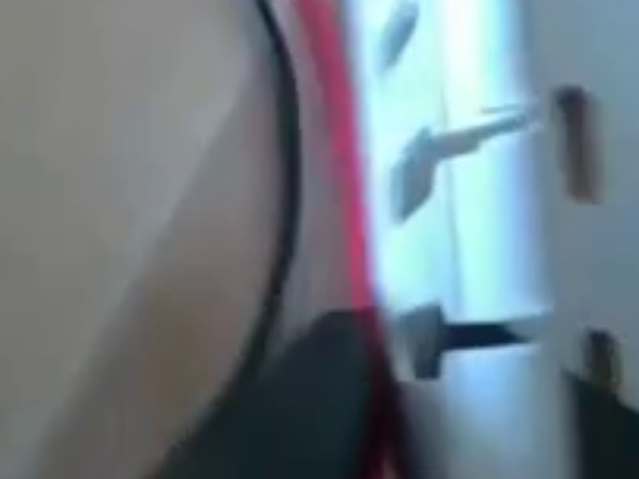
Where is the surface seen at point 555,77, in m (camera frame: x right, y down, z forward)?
(0.029, -0.020, 0.123)

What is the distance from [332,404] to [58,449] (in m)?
0.038

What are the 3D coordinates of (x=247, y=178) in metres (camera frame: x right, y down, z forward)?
(-0.008, -0.007, 0.113)

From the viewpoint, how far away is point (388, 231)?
0.107 metres

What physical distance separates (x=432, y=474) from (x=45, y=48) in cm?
6.2

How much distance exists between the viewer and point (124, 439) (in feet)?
0.350

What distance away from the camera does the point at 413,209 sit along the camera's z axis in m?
0.095

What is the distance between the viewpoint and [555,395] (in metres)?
0.076

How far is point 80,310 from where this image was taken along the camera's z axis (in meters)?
0.107

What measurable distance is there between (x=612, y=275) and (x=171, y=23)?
2.34 inches

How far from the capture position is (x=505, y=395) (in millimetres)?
76

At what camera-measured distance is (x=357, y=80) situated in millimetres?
117

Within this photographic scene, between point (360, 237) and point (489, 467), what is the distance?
0.043 meters

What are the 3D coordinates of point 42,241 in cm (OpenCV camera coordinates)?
(-2.9, 0.0, 10.8)

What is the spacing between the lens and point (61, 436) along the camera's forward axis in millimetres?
105

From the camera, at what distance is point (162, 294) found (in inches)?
4.31

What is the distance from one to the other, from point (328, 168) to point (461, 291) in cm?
4.0
